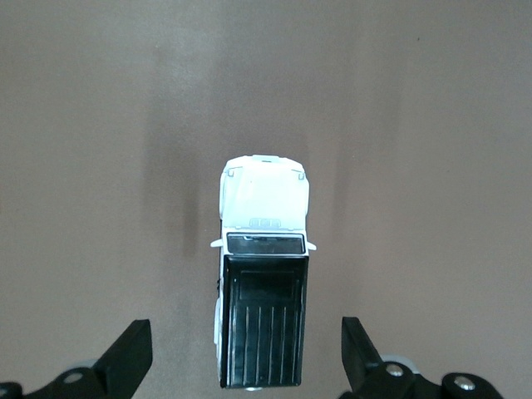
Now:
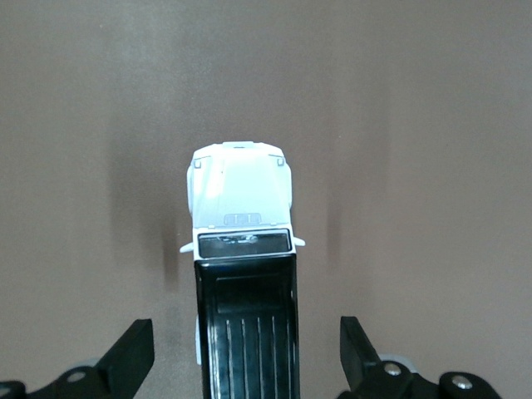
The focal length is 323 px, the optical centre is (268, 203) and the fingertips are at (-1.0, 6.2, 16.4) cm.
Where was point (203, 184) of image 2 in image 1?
[234, 190]
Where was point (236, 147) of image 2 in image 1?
[264, 161]
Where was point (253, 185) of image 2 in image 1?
[277, 194]
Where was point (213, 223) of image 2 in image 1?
[240, 224]
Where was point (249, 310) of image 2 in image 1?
[266, 300]
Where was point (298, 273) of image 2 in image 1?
[308, 272]
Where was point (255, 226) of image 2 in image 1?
[275, 230]
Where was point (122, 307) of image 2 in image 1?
[151, 289]
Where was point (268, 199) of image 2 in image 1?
[288, 208]
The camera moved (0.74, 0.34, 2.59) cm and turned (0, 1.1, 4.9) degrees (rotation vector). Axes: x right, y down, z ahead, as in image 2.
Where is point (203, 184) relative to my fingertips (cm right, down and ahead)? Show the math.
In image 1: (234, 190)
Lens distortion: small
Without the rotation = (234, 190) rotated by (0, -1.1, -4.9) degrees = (227, 193)
Shift in x = 227 - 203 = 24 px
Pixels from centre = 227 - 268 = -41 px
Depth = (focal length × move right - pixels from centre × move ahead) / shift = (323 × 0.74 - (-41) × 2.59) / 24 = (239.02 - (-106.19)) / 24 = 345.21 / 24 = 14.4 cm
Right of the camera = (x - centre x) × depth / focal length = (203 - 268) × 14.4 / 323 = -2.9 cm
Down from the camera = (y - centre y) × depth / focal length = (184 - 203) × 14.4 / 323 = -0.8 cm
Offset = (right, down, depth) - fingertips = (-2.9, -0.8, 14.4) - (-1.0, 6.2, 16.4) = (-1.9, -7.0, -2.0) cm
Between the fingers? no
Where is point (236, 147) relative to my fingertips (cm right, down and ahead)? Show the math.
In image 1: (264, 161)
Lens distortion: small
Without the rotation = (264, 161) rotated by (0, -1.1, -4.9) degrees = (254, 162)
Shift in x = 254 - 236 = 18 px
Pixels from centre = 254 - 268 = -14 px
Depth = (focal length × move right - pixels from centre × move ahead) / shift = (323 × 0.74 - (-14) × 2.59) / 18 = (239.02 - (-36.26)) / 18 = 275.28 / 18 = 15.3 cm
Right of the camera = (x - centre x) × depth / focal length = (236 - 268) × 15.3 / 323 = -1.5 cm
Down from the camera = (y - centre y) × depth / focal length = (147 - 203) × 15.3 / 323 = -2.7 cm
Offset = (right, down, depth) - fingertips = (-1.5, -2.7, 15.3) - (-1.0, 6.2, 16.4) = (-0.5, -8.9, -1.1) cm
Between the fingers? no
